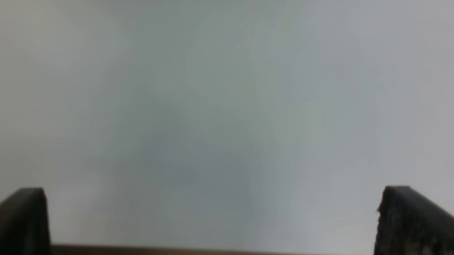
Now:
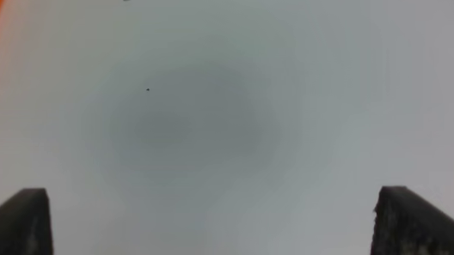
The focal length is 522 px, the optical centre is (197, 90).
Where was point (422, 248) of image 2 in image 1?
on the gripper
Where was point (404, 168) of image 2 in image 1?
[442, 1]
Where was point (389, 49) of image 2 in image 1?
out of view
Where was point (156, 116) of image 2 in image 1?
out of view
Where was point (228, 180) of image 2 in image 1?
[237, 15]
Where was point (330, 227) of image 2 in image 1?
[348, 69]
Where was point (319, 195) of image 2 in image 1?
[340, 32]
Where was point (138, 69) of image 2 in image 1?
out of view
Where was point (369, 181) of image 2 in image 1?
[399, 16]
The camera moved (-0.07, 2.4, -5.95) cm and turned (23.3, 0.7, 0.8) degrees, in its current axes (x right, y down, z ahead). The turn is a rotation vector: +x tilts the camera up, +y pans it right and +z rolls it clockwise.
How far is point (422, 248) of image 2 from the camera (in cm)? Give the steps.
Match in image 1: it moves with the camera, so can't triangulate
Depth ≈ 9.8 cm
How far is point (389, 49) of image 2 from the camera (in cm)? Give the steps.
Match in image 1: out of view, so can't triangulate
Depth ≈ 50.9 cm
